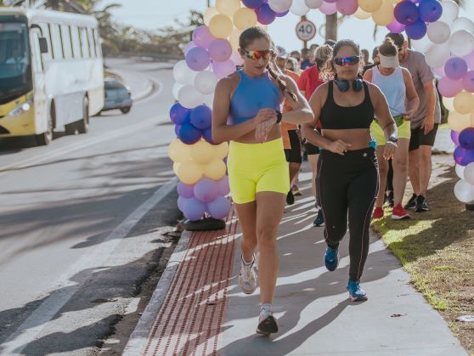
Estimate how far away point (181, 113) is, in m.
10.48
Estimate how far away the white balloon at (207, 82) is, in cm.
1024.2
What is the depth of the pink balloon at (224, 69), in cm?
1041.4
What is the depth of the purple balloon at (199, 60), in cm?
1029.7
